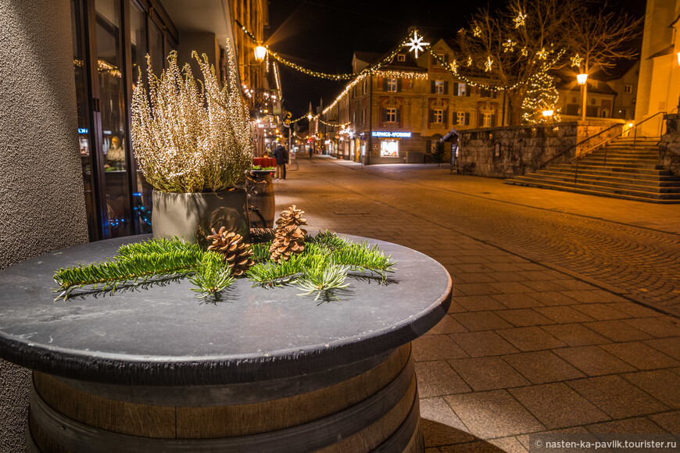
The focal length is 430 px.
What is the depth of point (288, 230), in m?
1.658
